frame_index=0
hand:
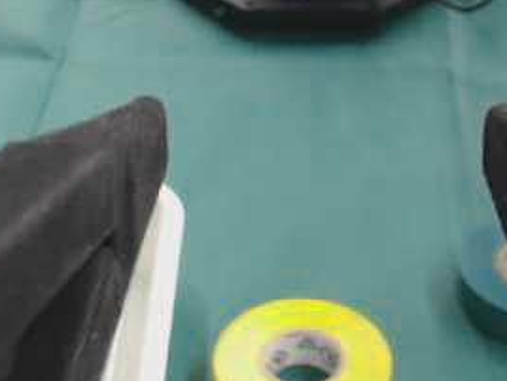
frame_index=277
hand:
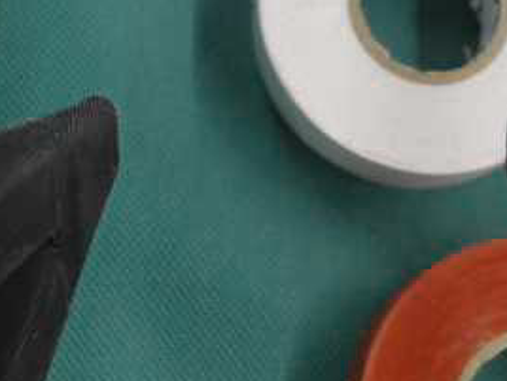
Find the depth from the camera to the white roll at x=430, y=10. 28.0 centimetres
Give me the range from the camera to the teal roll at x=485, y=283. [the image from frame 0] 55.6 centimetres
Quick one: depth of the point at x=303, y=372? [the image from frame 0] 53.2 centimetres
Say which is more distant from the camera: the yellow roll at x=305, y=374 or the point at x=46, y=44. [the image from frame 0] the point at x=46, y=44
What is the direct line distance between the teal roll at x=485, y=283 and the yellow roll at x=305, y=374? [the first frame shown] 9.5 centimetres
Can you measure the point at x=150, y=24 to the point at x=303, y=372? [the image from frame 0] 34.1 centimetres
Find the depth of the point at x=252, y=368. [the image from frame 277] 26.1 centimetres
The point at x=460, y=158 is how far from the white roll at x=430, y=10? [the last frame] 4.3 centimetres
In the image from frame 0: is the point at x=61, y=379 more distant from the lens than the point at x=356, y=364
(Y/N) N
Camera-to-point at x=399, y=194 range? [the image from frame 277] 27.1 centimetres
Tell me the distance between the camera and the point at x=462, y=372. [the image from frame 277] 24.8 centimetres
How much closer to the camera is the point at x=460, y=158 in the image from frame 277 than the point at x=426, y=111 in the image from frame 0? 45.3 centimetres
